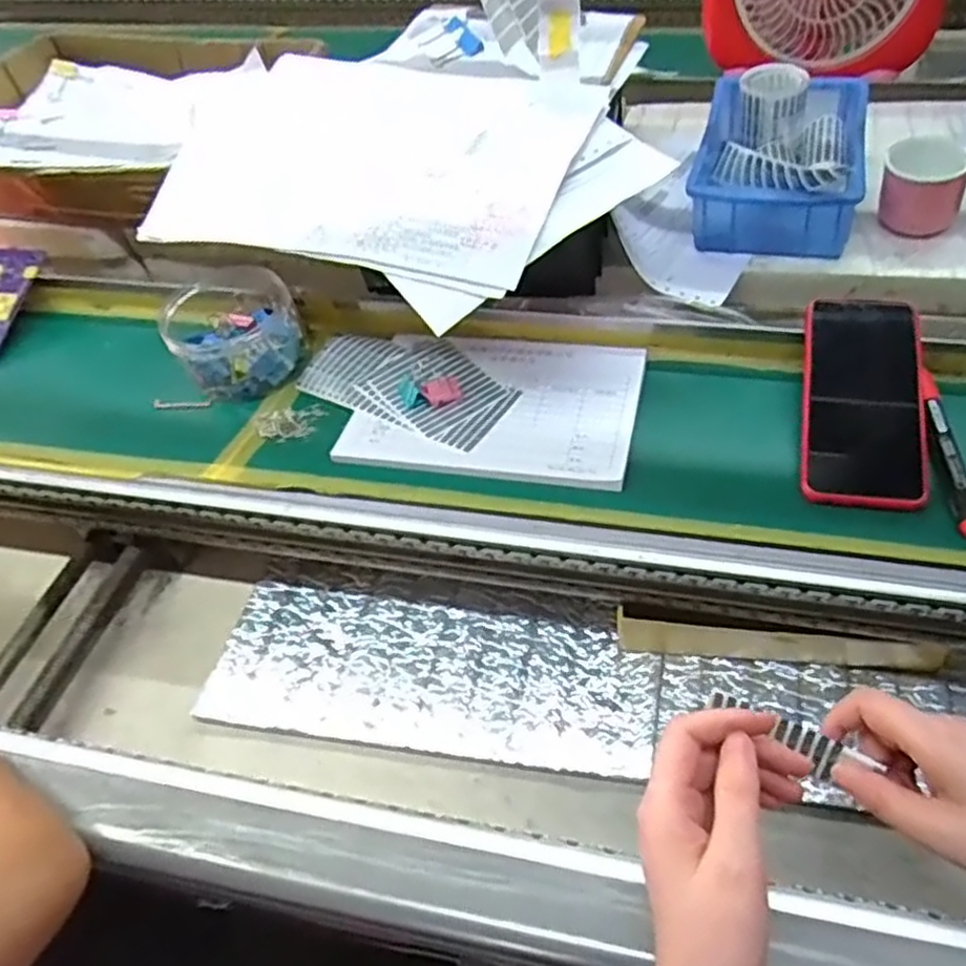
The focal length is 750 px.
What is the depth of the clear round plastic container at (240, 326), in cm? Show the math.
Endpoints: (158, 333), (304, 333)
Real size ≈ 11.6 cm
Size in the image = 304 - 158 = 146 px
Distance = focal length * real size / size in the image = 750 * 11.6 / 146 = 59.6 cm
